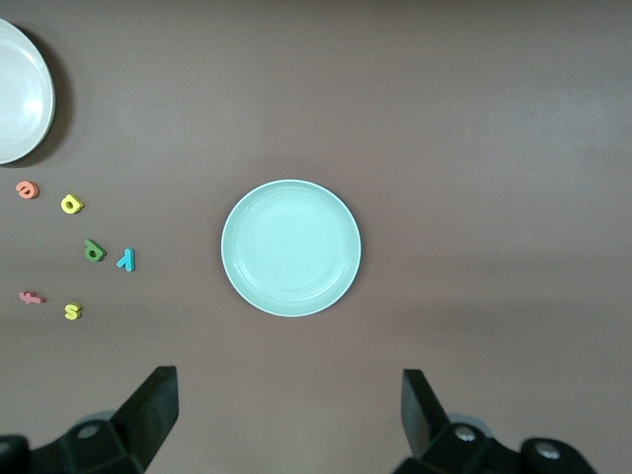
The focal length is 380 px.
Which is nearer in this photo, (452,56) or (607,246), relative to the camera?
(452,56)

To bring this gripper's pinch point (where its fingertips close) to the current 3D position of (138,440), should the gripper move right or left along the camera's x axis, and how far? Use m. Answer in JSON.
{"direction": "left", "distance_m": 0.045}

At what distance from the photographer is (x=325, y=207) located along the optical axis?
1.791 feet

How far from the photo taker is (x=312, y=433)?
614 millimetres

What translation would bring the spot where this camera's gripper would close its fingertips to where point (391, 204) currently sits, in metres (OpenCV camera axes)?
(0.116, -0.108, 0.386)

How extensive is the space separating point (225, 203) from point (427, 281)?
31.8 centimetres

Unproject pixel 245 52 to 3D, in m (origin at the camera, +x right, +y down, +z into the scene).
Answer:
(-0.100, -0.255, 0.522)

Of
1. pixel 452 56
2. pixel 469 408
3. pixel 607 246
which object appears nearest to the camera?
pixel 452 56

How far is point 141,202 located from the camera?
0.56m

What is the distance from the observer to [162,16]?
0.52 meters

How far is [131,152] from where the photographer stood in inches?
21.62

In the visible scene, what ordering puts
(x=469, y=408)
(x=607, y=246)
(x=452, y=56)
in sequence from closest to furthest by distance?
(x=452, y=56), (x=607, y=246), (x=469, y=408)

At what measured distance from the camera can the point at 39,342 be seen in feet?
1.99

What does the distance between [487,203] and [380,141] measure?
0.582ft

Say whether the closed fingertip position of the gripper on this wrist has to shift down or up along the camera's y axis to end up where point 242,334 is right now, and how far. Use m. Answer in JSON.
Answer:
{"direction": "down", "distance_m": 0.088}

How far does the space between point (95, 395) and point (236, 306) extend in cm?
28.5

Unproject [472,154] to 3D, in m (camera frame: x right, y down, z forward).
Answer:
(0.216, -0.118, 0.535)

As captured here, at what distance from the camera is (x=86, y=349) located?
0.60 m

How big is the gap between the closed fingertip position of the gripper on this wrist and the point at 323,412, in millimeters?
495

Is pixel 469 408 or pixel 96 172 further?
pixel 469 408

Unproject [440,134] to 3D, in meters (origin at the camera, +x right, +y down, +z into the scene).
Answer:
(0.171, -0.145, 0.532)

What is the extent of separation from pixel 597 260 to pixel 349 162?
15.41 inches

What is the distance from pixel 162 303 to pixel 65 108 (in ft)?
1.03

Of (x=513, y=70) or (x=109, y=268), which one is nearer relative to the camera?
(x=513, y=70)

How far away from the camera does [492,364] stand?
0.58 m

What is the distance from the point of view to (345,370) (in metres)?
0.59

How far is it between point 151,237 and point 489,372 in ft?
1.82
